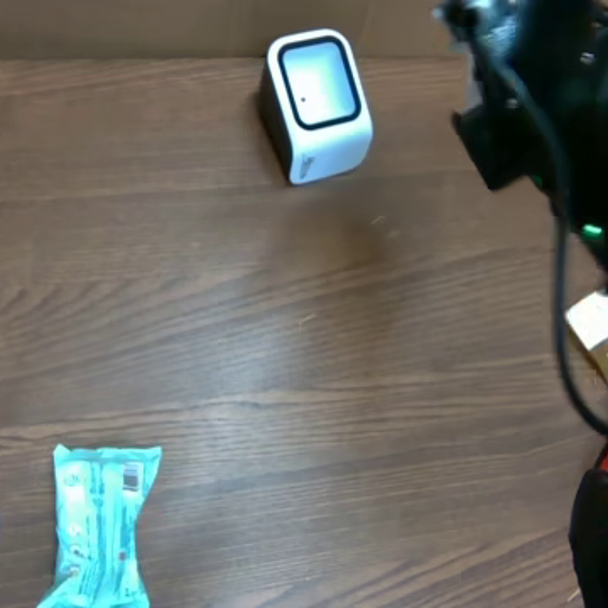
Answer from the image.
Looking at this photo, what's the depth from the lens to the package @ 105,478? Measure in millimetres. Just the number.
439
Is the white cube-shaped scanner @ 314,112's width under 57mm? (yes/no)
No
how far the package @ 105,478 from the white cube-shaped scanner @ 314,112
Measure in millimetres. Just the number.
380
